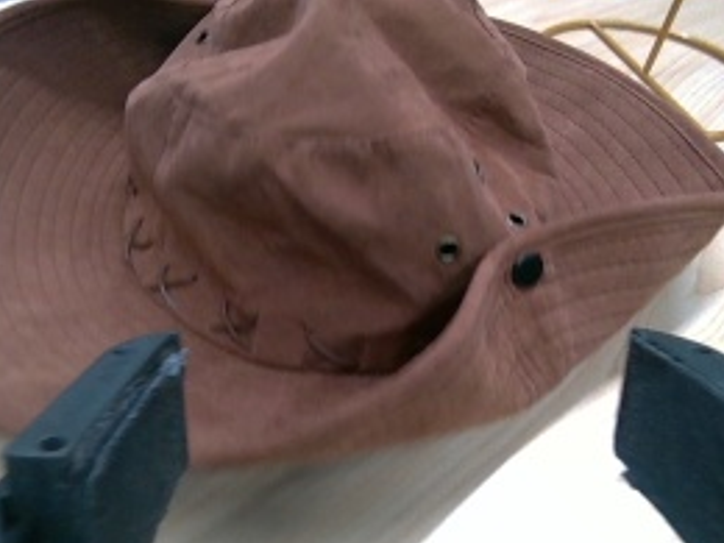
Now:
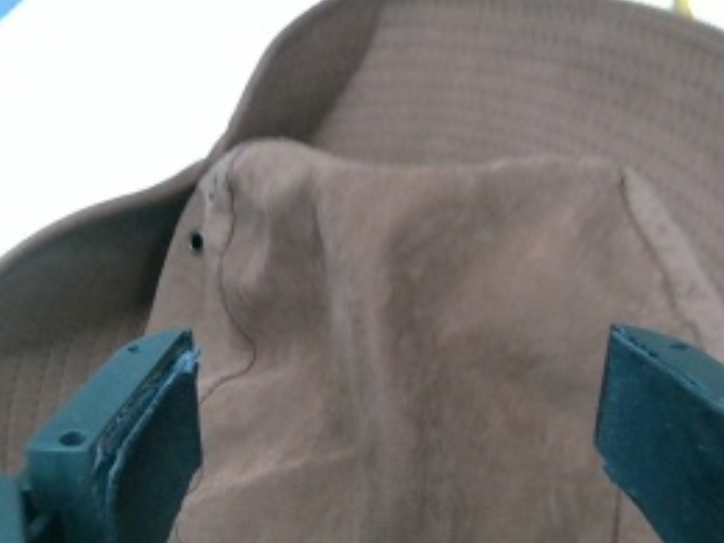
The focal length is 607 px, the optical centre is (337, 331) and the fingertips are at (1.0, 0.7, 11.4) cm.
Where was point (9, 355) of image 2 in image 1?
[34, 78]
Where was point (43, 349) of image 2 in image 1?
[59, 90]
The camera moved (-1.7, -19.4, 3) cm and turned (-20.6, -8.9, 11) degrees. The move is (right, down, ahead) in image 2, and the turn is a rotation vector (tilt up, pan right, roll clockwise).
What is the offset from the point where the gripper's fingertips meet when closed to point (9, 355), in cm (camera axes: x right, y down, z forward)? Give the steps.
In image 1: (34, 78)
Lens distortion: small
Without the rotation = (34, 78) rotated by (20.6, 8.9, -11) degrees = (21, -130)
Disparity in y = -130 - 355 = -485 px
Pixels from centre = -130 - 331 = -461 px
Depth = (focal length * move down - pixels from centre * move ahead) / disparity = (607 * (-19.4) - (-461) * 3) / (-485) = (-11775.8 - (-1383)) / (-485) = -10392.8 / (-485) = 21.4 cm
Right of the camera = (x - centre x) * depth / focal length = (9 - 337) * 21.4 / 607 = -11.6 cm
Down from the camera = (y - centre y) * depth / focal length = (355 - 331) * 21.4 / 607 = 0.8 cm
Offset = (right, down, depth) - fingertips = (-11.6, 0.8, 21.4) - (1.0, 0.7, 11.4) = (-12.6, 0.1, 10.0) cm
Between the fingers? no
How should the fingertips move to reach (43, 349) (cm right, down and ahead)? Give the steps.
In image 1: (59, 90)
Lens distortion: small
Without the rotation = (59, 90) rotated by (20.6, 8.9, -11) degrees = (51, -123)
Disparity in y = -123 - 349 = -472 px
Pixels from centre = -123 - 331 = -454 px
Depth = (focal length * move down - pixels from centre * move ahead) / disparity = (607 * (-19.4) - (-454) * 3) / (-472) = (-11775.8 - (-1362)) / (-472) = -10413.8 / (-472) = 22.1 cm
Right of the camera = (x - centre x) * depth / focal length = (43 - 337) * 22.1 / 607 = -10.7 cm
Down from the camera = (y - centre y) * depth / focal length = (349 - 331) * 22.1 / 607 = 0.7 cm
Offset = (right, down, depth) - fingertips = (-10.7, 0.7, 22.1) - (1.0, 0.7, 11.4) = (-11.7, 0.0, 10.7) cm
Between the fingers? no
